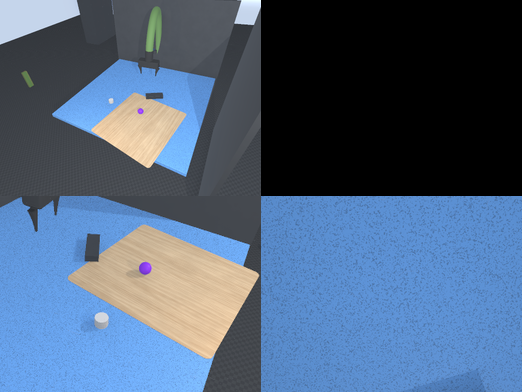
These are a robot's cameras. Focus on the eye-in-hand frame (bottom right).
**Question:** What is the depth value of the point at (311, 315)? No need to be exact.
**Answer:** 26 cm

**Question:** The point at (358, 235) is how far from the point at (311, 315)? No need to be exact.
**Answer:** 12 cm

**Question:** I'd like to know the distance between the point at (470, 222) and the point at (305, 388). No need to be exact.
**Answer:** 31 cm

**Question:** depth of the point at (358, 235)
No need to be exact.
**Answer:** 25 cm

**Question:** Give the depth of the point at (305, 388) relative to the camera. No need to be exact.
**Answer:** 28 cm

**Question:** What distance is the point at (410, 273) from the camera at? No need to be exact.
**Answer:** 25 cm

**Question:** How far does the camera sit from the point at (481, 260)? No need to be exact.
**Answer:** 24 cm

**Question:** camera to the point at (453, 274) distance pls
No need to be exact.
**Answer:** 25 cm

